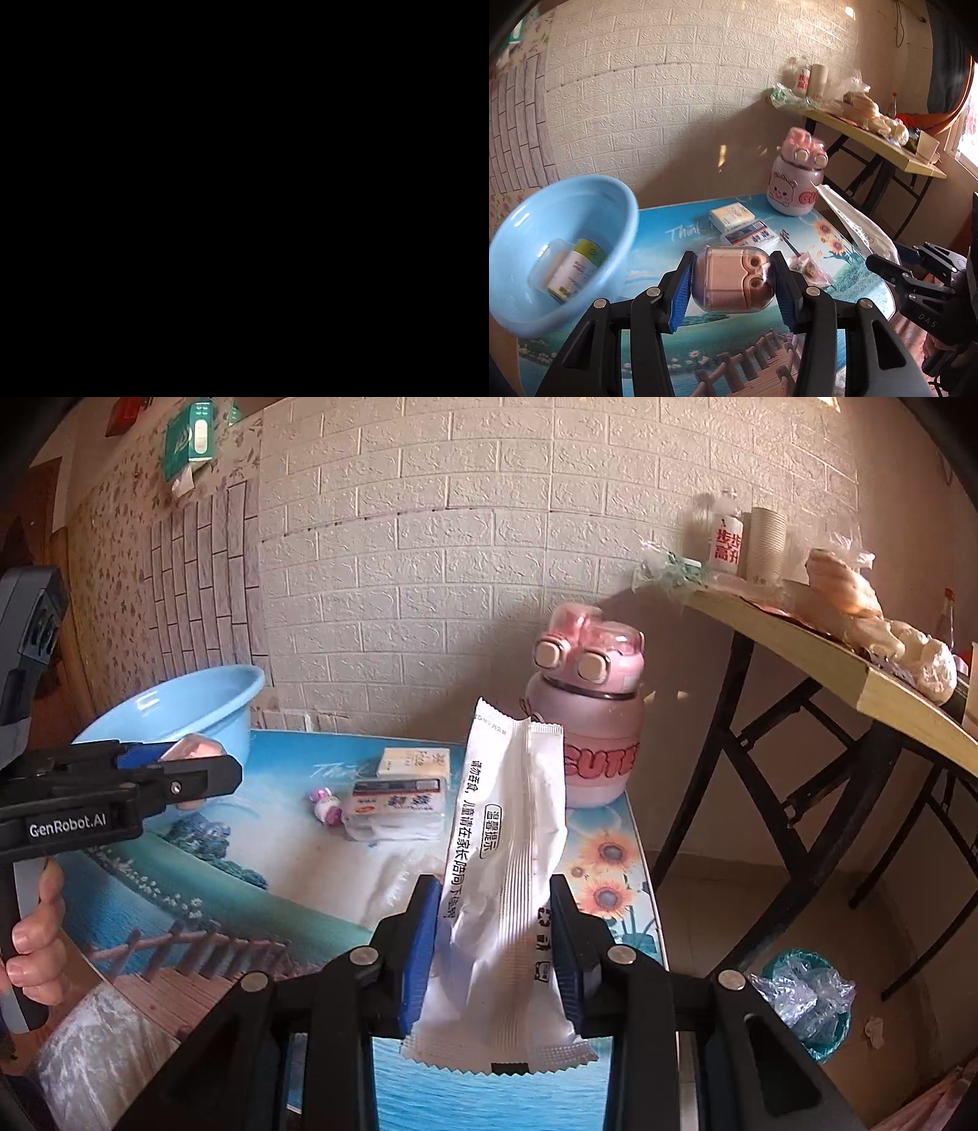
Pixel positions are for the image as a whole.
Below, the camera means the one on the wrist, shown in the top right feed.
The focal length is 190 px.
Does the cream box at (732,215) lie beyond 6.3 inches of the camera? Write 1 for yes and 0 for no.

1

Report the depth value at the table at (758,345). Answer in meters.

roughly 0.161 meters

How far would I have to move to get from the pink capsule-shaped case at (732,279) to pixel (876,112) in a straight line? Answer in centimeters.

roughly 60.6 centimeters

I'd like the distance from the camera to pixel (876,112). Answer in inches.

roughly 15.0 inches

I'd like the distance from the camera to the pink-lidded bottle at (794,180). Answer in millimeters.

roughly 312 millimeters

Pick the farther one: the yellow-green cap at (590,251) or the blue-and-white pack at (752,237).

the blue-and-white pack

